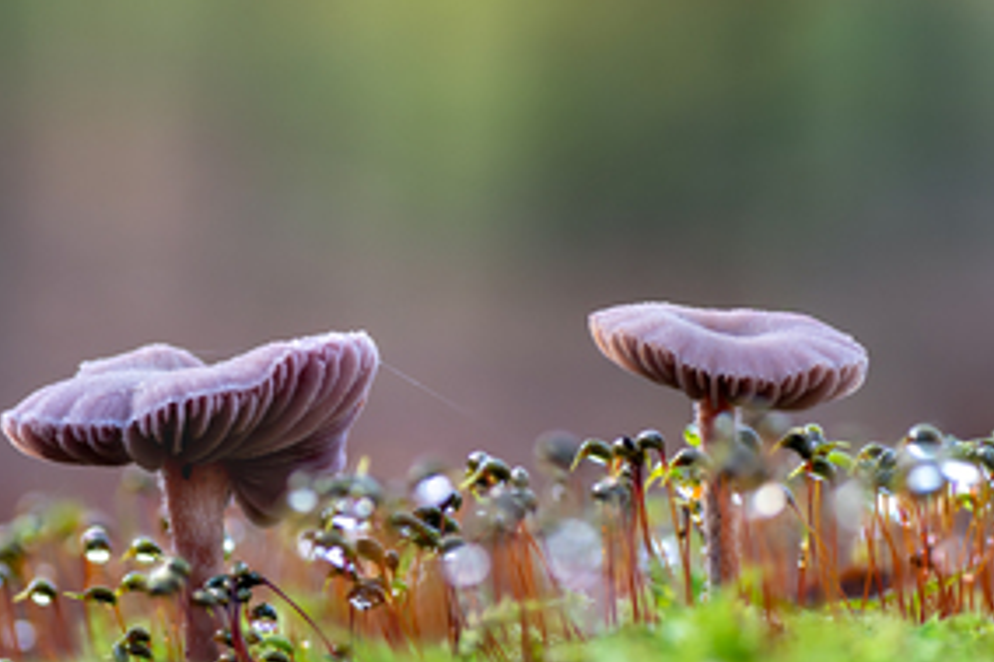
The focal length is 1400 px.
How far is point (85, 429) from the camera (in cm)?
10.1
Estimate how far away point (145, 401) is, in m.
0.099
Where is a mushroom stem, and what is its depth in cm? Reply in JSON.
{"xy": [197, 544], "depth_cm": 11.4}
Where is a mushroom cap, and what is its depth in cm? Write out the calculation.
Pixel: (208, 411)
Edge pixels: (1, 425), (362, 404)
Span in the image = √((362 − 1)² + (425 − 404)²) = 362 px
True span ≈ 2.7 cm
Depth = focal length × true span / span in the image = 1400 × 2.7 / 362 = 10.4 cm
